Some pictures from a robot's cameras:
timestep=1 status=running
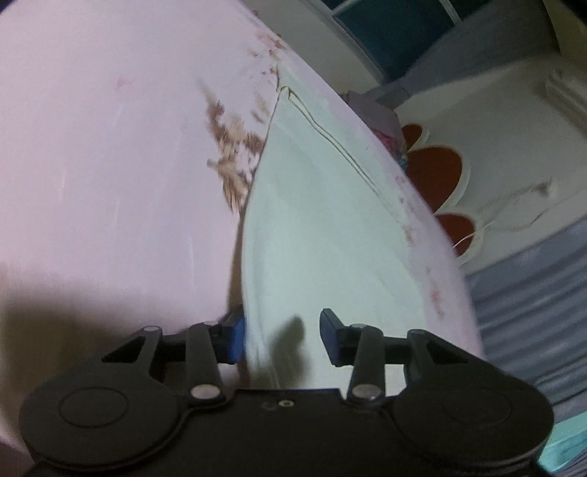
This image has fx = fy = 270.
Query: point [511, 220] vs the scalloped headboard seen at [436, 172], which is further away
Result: The scalloped headboard seen at [436, 172].
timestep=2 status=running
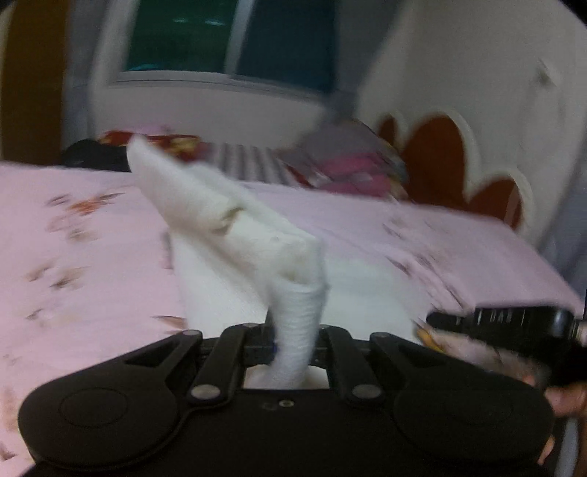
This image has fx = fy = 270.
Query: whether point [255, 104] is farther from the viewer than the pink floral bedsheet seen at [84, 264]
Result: Yep.
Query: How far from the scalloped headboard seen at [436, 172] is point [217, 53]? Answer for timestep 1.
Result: Approximately 66.6 inches.
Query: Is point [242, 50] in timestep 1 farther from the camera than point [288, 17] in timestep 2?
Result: Nope.
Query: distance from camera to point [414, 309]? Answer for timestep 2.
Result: Approximately 13.3 inches.
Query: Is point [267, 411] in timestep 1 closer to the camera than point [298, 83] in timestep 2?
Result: Yep.
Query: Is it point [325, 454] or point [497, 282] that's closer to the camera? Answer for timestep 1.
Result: Point [325, 454].
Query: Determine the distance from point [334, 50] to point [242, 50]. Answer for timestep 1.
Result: Approximately 70.4 inches.
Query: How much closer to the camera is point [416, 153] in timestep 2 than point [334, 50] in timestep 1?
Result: 8.4 inches.
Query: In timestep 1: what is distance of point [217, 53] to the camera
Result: Approximately 9.9 inches.
